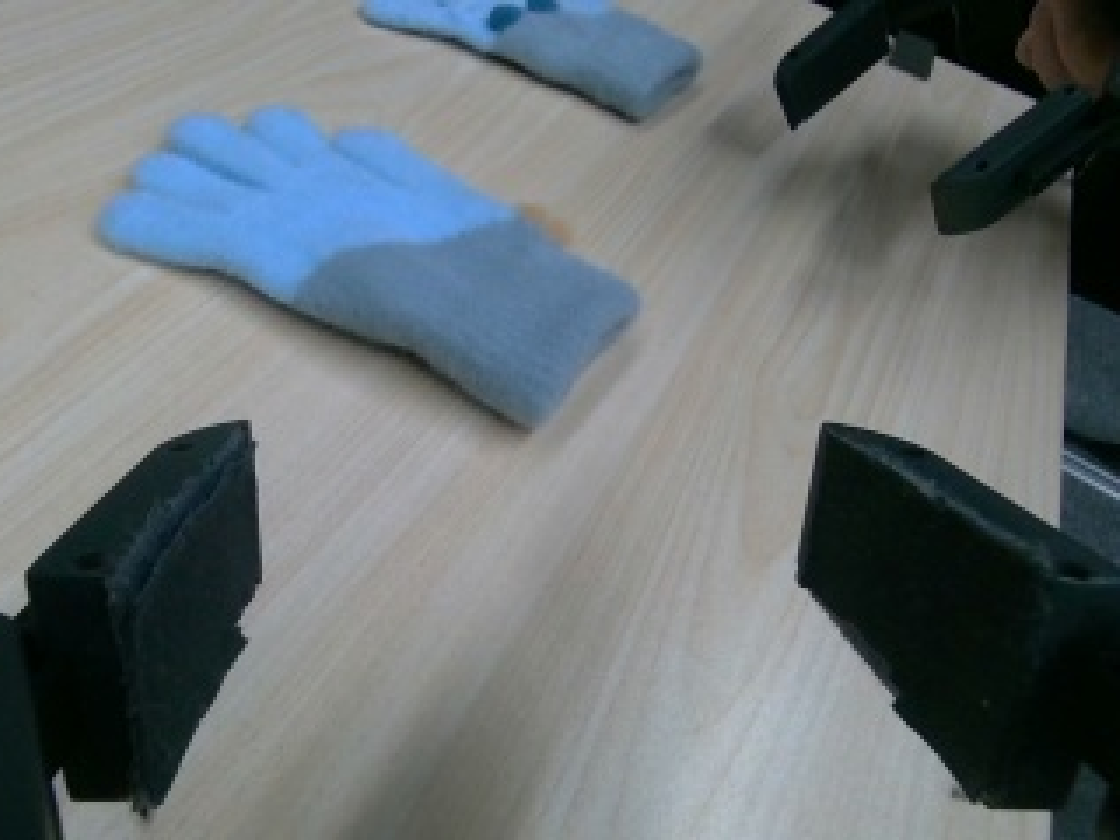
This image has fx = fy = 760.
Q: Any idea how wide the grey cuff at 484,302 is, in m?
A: That'd be about 0.061 m.
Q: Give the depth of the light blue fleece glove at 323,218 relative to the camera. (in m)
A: Depth: 0.195 m.
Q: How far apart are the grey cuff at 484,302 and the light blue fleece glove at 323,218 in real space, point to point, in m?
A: 0.050 m
